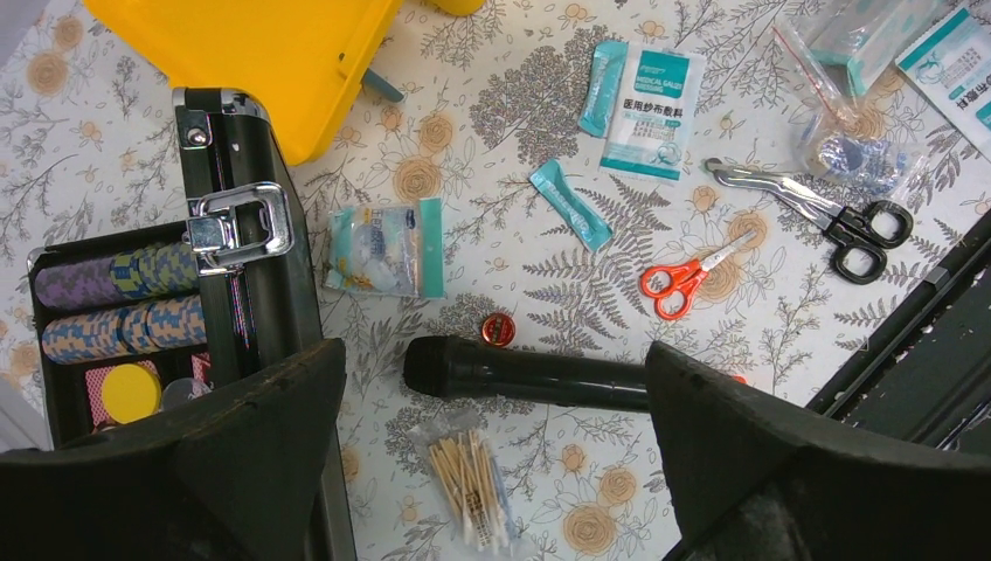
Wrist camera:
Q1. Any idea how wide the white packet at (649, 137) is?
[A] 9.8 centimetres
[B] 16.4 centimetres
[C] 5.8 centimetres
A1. [C] 5.8 centimetres

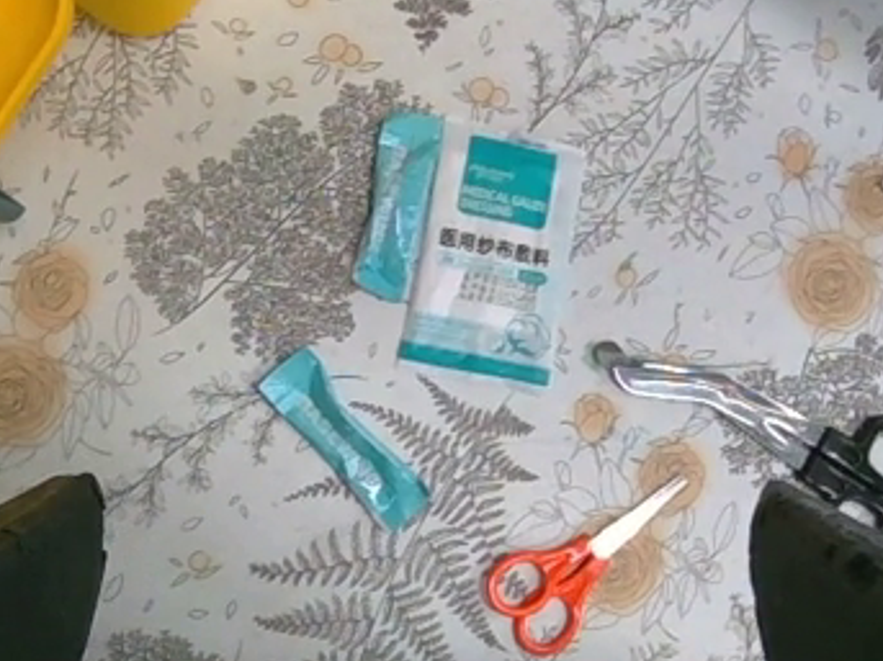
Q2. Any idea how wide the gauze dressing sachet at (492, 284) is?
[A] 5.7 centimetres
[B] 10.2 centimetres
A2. [A] 5.7 centimetres

